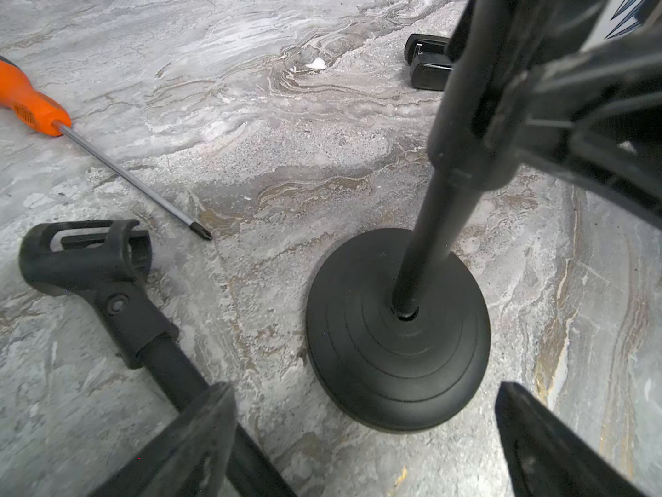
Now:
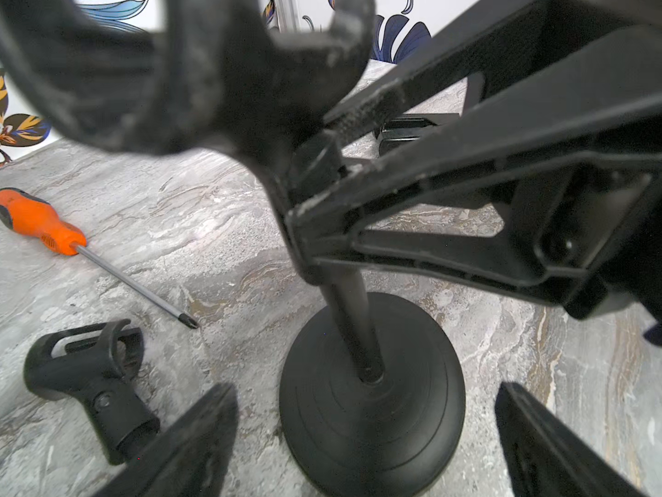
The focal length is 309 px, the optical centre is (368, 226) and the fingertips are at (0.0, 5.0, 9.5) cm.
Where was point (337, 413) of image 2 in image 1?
[368, 342]
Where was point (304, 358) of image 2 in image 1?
[333, 286]
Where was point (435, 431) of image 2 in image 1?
[462, 374]
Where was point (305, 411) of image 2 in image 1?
[336, 337]
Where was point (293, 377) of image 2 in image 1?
[322, 303]
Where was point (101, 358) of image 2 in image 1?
[111, 258]
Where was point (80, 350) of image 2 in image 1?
[82, 247]
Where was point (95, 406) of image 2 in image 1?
[109, 309]
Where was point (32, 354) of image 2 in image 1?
[27, 244]
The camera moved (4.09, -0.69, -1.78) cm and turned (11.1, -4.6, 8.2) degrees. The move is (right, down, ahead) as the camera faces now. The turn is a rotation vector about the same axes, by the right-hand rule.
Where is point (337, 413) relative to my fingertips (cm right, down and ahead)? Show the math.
Same point in image 1: (368, 342)
Lens distortion: small
Without the rotation = (368, 342) rotated by (-11.1, 4.6, -8.2) degrees = (417, 414)
Shift in x = 417 - 337 = 80 px
Pixels from centre = 417 - 368 = 49 px
Depth = (focal length * move right - pixels from centre * move ahead) / shift = (309 * 4.09 - 49 * (-1.78)) / 80 = (1263.81 - (-87.22)) / 80 = 1351.03 / 80 = 16.9 cm
Right of the camera ~ -1.7 cm
Down from the camera ~ 9.6 cm
Offset = (right, down, depth) - fingertips = (-1.7, 9.6, 16.9) - (0.0, 5.0, 9.5) = (-1.7, 4.6, 7.4) cm
Between the fingers? no
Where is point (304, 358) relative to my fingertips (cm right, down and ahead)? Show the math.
Same point in image 1: (333, 286)
Lens distortion: small
Without the rotation = (333, 286) rotated by (-11.1, 4.6, -8.2) degrees = (370, 354)
Shift in x = 370 - 304 = 66 px
Pixels from centre = 370 - 368 = 2 px
Depth = (focal length * move right - pixels from centre * move ahead) / shift = (309 * 4.09 - 2 * (-1.78)) / 66 = (1263.81 - (-3.56)) / 66 = 1267.37 / 66 = 19.2 cm
Right of the camera ~ -4.0 cm
Down from the camera ~ 7.7 cm
Offset = (right, down, depth) - fingertips = (-4.0, 7.7, 19.2) - (0.0, 5.0, 9.5) = (-4.0, 2.7, 9.7) cm
Between the fingers? no
